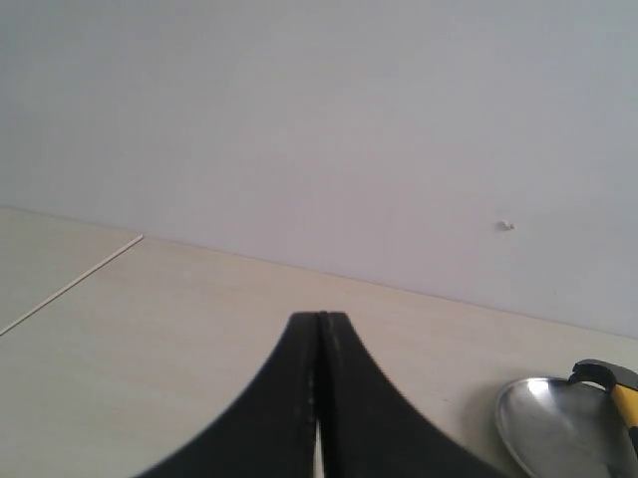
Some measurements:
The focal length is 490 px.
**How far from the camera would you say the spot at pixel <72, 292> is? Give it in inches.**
about 22.5 in

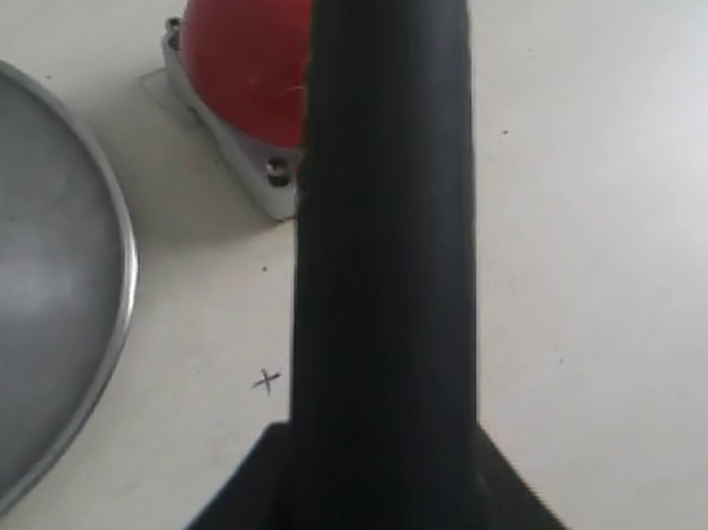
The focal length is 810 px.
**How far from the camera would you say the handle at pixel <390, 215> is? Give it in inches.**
about 3.1 in

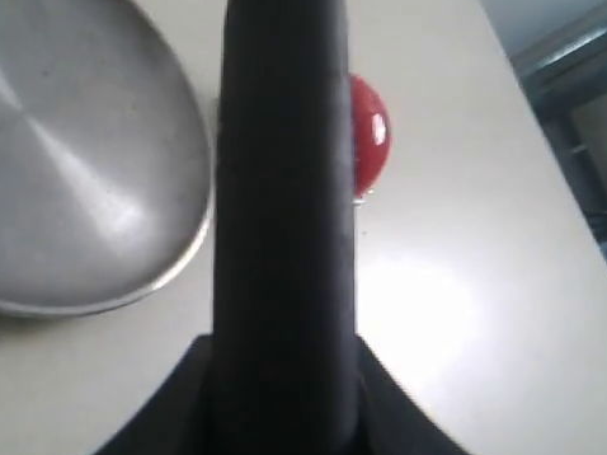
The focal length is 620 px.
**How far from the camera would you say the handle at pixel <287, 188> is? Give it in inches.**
about 3.1 in

